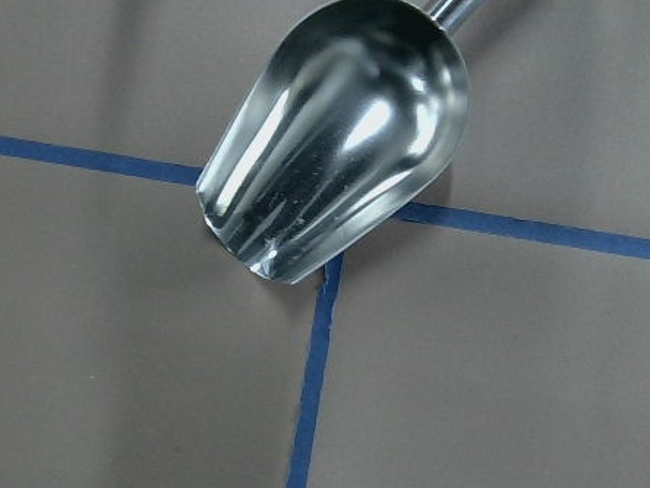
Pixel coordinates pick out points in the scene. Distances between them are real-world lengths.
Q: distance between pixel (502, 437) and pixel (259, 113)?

19.8 cm.

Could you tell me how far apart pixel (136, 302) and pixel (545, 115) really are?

23.1 cm.

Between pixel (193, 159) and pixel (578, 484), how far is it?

25.2 cm.

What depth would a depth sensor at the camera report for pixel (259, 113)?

32.5 cm.

